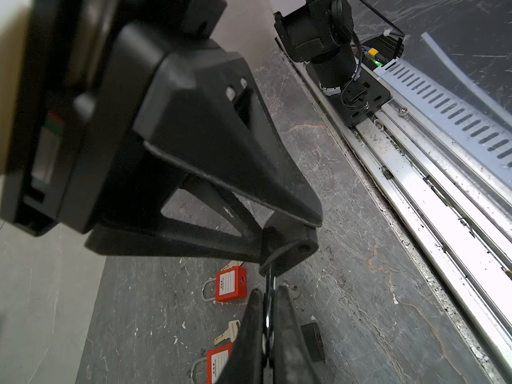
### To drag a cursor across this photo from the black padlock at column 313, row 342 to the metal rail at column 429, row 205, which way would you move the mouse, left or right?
right

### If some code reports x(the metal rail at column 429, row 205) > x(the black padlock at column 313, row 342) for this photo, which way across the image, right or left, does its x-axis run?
right

